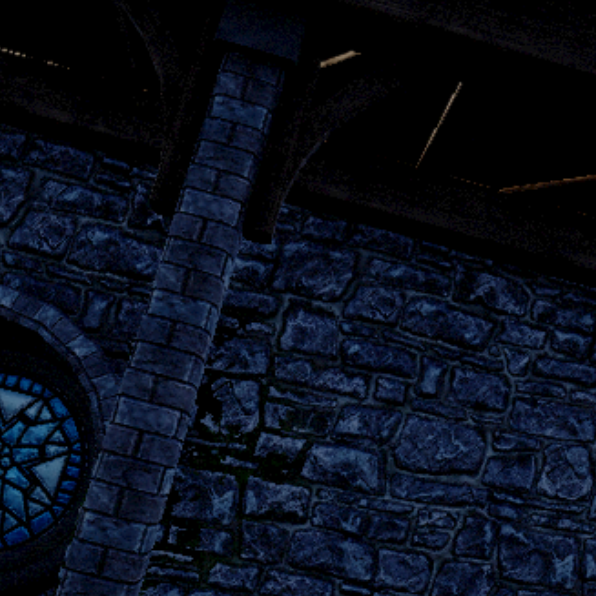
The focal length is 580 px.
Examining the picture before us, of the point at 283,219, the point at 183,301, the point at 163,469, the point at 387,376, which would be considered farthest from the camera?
the point at 283,219

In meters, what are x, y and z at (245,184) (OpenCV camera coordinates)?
(-0.30, -0.62, 3.47)

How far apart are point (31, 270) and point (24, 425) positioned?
1913mm

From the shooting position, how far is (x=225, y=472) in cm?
559

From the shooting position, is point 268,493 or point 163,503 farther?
point 268,493

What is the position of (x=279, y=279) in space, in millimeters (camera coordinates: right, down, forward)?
(-195, -163, 6244)

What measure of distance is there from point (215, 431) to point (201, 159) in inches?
121

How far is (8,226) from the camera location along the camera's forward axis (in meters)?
6.18

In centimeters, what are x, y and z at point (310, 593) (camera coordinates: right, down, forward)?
(12, 286, 530)

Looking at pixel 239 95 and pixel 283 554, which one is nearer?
pixel 239 95

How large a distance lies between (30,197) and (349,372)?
12.4ft

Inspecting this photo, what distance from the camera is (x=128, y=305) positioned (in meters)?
6.03

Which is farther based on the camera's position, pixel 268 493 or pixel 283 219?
pixel 283 219

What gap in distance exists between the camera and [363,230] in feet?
21.3

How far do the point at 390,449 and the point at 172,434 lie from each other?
3321 mm

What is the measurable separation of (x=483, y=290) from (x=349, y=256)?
59.4 inches

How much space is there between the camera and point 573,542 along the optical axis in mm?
5641

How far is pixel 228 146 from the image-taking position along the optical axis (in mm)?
3512

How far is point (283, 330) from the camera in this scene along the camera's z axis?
6.08 m

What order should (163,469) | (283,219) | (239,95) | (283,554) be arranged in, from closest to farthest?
(163,469) < (239,95) < (283,554) < (283,219)

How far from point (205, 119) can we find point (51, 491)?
490 centimetres

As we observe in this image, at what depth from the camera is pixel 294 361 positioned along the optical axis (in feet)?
19.6

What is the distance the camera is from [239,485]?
5.56 meters
